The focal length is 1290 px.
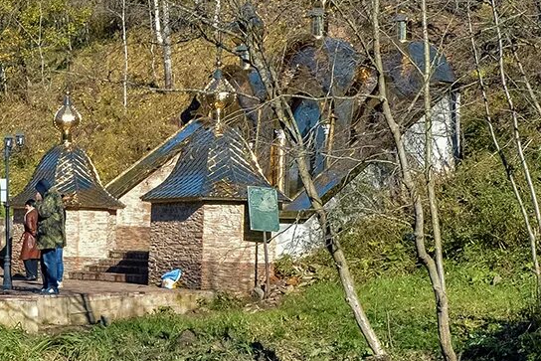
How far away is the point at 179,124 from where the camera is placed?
39.0 m

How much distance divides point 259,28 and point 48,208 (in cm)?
855

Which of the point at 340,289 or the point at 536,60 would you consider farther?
the point at 536,60

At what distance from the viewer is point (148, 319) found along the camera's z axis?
19974mm

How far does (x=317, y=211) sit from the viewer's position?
14.2 meters

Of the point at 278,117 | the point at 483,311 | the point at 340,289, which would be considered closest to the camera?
the point at 278,117

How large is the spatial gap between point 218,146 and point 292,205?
122 inches

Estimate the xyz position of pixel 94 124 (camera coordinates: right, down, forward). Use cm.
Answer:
(-562, -178, 4102)

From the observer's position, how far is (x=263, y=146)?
27.5 meters

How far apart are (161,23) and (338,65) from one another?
41.4 ft

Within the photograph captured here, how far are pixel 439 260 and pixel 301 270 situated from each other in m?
9.24

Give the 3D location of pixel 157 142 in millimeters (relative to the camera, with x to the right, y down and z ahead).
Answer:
(-3341, -1117, 38058)

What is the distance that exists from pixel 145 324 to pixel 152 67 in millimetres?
23396

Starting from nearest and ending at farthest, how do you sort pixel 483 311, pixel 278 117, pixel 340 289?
1. pixel 278 117
2. pixel 483 311
3. pixel 340 289

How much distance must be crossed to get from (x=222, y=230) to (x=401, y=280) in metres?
3.45

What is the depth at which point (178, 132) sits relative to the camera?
30683 mm

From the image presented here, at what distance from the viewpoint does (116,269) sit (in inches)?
1082

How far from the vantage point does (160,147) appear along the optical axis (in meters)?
29.9

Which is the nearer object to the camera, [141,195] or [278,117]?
[278,117]

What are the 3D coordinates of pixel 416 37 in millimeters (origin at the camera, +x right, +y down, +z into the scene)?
(3031, -2994, 27145)

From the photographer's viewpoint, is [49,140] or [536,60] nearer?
[536,60]

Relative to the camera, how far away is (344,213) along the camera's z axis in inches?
969

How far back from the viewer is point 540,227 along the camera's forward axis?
16.7 meters
